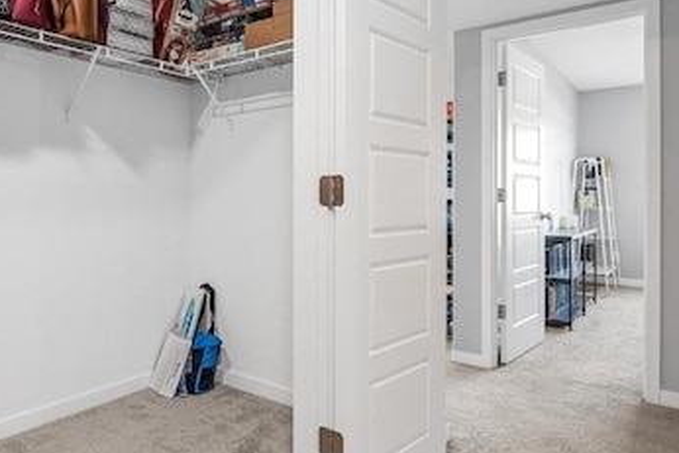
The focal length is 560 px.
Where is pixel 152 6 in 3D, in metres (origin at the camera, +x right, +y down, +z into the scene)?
(-0.94, -1.10, 2.62)

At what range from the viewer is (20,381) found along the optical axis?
2.40 metres

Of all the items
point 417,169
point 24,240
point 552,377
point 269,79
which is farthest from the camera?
point 552,377

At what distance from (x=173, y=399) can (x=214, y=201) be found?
1.09 meters

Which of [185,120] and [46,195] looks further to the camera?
[185,120]

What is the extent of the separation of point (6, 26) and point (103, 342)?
1.58 m

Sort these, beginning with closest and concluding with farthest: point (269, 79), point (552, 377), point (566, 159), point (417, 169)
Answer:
point (417, 169)
point (269, 79)
point (552, 377)
point (566, 159)

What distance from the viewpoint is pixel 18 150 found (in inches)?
91.8

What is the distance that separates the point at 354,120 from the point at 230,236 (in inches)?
64.0

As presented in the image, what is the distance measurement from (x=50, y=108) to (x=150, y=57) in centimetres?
53

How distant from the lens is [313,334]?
172cm

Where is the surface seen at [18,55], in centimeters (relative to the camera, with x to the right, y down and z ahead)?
(-144, -77, 230)

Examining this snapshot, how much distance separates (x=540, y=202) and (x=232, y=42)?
2812mm

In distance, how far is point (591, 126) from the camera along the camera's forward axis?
24.6ft

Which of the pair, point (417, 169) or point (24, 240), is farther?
point (24, 240)

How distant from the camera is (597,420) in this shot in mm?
2919

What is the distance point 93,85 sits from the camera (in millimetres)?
2632

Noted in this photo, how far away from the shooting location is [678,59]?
317 centimetres

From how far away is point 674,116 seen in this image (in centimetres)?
319

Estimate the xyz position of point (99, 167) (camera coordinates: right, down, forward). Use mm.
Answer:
(-1233, -302, 2694)

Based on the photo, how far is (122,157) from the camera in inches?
111

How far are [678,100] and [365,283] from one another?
2398 mm

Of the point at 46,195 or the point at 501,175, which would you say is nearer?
the point at 46,195
